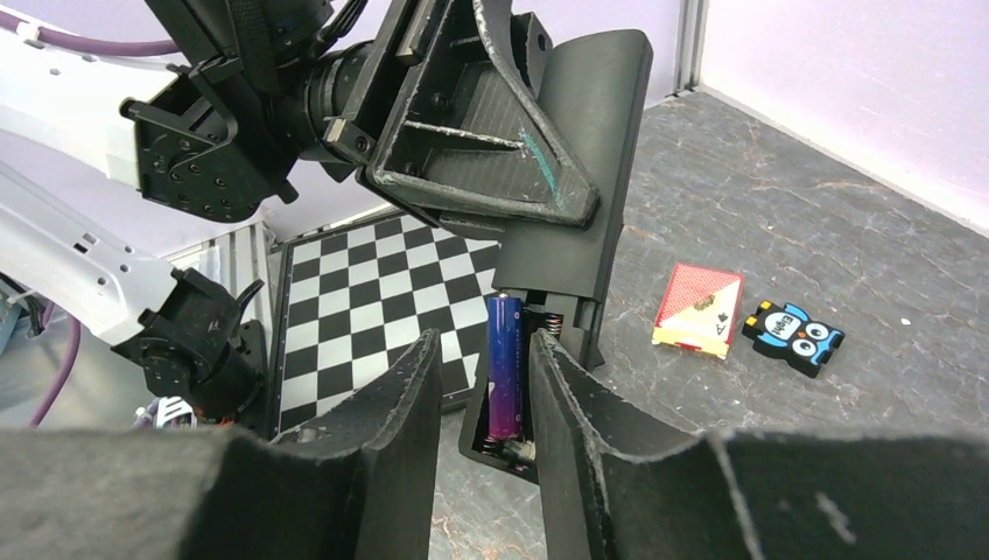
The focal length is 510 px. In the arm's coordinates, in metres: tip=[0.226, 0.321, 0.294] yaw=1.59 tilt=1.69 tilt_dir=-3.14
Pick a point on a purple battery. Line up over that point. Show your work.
Purple battery: pixel (504, 368)
Going straight down, the gripper lands at: (487, 339)
Offset right in the image ≈ 0.004 m
Offset up in the image ≈ -0.007 m
Image right, in the arm's axes = (cos(yaw), sin(yaw)) = (cos(1.59), sin(1.59)) = (-0.019, 1.000)
Image up, in the arm's axes = (-sin(yaw), cos(yaw)) = (-1.000, -0.019)
Move = offset right × image right + offset up × image up = 0.004 × (-0.019, 1.000) + (-0.007) × (-1.000, -0.019) = (0.007, 0.004) m
New position = tip + move = (0.226, 0.321) + (0.007, 0.004) = (0.233, 0.325) m
Length of the move = √(0.007² + 0.004²) = 0.008 m
Already lined up (within 0.02 m)? 0.008 < 0.02, so yes
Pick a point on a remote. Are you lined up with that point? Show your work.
Remote: pixel (597, 105)
Going straight down, the gripper lands at: (487, 339)
Offset right in the image ≈ 0.041 m
Offset up in the image ≈ 0.061 m
Image right, in the arm's axes = (cos(yaw), sin(yaw)) = (cos(1.59), sin(1.59)) = (-0.019, 1.000)
Image up, in the arm's axes = (-sin(yaw), cos(yaw)) = (-1.000, -0.019)
Move = offset right × image right + offset up × image up = 0.041 × (-0.019, 1.000) + 0.061 × (-1.000, -0.019) = (-0.062, 0.040) m
New position = tip + move = (0.226, 0.321) + (-0.062, 0.040) = (0.164, 0.361) m
Length of the move = √((-0.062)² + 0.040²) = 0.074 m
Lined up (within 0.02 m)? 0.074 ≥ 0.02, so no
